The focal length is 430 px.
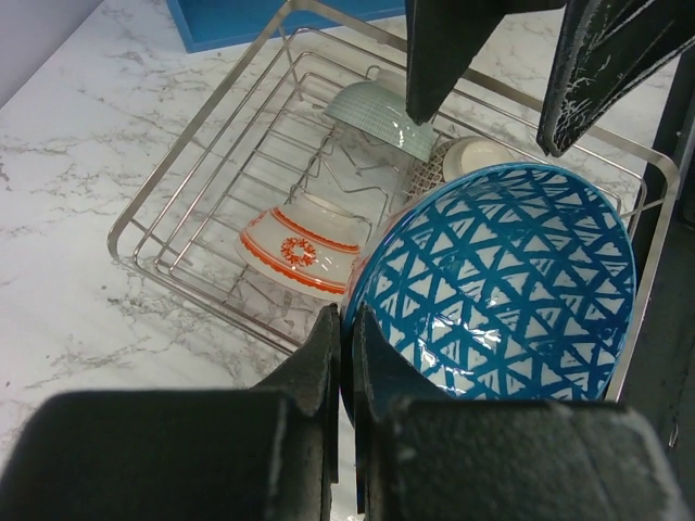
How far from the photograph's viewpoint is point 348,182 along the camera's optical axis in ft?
1.56

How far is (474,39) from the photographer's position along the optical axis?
0.23 metres

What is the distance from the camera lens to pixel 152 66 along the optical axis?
0.51 meters

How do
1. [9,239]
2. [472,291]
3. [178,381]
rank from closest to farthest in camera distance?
[472,291] < [178,381] < [9,239]

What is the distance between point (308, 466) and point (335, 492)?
0.068 feet

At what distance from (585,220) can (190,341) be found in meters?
0.37

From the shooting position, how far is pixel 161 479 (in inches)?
1.21

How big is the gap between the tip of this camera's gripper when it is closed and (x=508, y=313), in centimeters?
7.9

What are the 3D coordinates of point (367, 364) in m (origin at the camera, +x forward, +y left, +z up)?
(0.092, -0.003, -0.022)

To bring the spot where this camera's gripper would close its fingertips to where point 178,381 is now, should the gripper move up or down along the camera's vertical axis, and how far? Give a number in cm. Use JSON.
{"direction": "down", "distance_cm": 9.5}

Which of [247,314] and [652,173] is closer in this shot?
[247,314]

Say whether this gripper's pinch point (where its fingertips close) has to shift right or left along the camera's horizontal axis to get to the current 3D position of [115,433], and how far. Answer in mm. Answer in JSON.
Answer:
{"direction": "left", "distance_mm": 17}

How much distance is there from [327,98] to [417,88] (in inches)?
12.41

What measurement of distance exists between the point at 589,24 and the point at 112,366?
44.5 centimetres

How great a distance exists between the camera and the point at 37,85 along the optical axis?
1.631ft

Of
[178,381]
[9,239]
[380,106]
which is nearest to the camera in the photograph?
[380,106]

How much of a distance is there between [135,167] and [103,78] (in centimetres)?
13.2

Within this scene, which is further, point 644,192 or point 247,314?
point 644,192

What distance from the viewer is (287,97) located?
0.51 m

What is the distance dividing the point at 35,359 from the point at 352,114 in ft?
1.24

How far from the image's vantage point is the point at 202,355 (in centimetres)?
41.2

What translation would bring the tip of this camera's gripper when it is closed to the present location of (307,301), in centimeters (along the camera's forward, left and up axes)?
(28.4, 4.5, -2.1)

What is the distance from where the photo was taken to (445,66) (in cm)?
22.4

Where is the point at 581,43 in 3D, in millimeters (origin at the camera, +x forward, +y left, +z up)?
(138, -75, 72)

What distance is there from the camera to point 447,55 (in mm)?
222

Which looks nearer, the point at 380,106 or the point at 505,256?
the point at 505,256

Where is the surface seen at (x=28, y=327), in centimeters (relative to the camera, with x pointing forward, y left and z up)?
(41.2, 31.8, -6.4)
